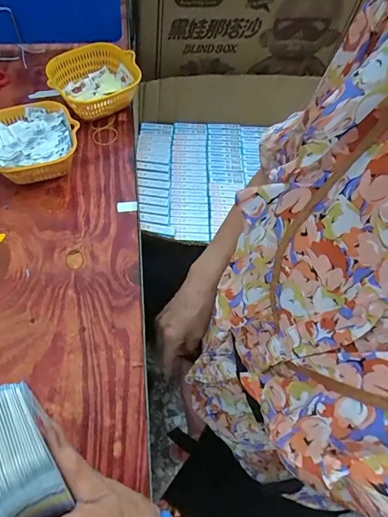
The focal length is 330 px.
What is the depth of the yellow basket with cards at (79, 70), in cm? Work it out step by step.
Edge pixels: (46, 75), (141, 75)
Physical size ≈ 17.6 cm
Size in the image = 141 - 46 = 95 px
Distance = focal length * physical size / size in the image = 330 * 17.6 / 95 = 61.1 cm
